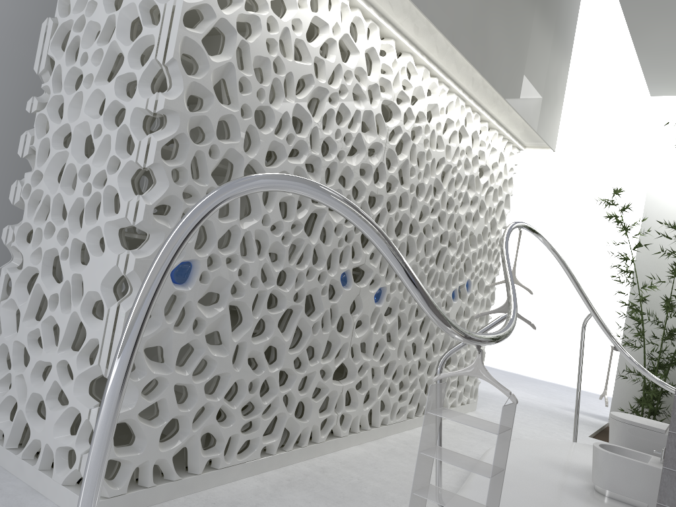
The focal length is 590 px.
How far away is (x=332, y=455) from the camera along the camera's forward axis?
434 cm

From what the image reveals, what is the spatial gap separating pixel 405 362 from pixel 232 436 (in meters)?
2.08

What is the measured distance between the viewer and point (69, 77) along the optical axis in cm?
327

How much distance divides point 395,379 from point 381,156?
1.99m

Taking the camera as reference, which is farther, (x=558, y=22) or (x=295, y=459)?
(x=558, y=22)

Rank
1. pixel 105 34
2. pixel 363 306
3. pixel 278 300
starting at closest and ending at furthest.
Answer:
1. pixel 105 34
2. pixel 278 300
3. pixel 363 306

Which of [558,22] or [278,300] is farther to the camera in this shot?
[558,22]

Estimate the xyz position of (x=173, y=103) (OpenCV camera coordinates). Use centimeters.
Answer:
(-78, -72, 280)

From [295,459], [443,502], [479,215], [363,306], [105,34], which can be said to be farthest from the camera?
[479,215]

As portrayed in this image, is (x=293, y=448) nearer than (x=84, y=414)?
No

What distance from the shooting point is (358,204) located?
4229 millimetres

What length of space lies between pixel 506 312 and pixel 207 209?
270cm

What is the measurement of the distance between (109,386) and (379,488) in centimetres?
257

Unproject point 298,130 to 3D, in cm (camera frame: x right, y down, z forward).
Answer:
(-25, -78, 369)

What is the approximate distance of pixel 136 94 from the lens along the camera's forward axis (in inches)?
113

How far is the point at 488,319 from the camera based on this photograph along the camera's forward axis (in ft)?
22.4

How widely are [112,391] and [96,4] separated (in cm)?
242

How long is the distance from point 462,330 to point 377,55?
2.45 m

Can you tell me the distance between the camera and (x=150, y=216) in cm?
278

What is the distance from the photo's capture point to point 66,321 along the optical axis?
2.99 meters

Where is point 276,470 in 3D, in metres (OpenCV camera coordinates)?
(-0.40, 1.42, 3.83)

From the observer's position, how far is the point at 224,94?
3.16 meters

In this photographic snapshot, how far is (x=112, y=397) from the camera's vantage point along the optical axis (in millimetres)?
1728
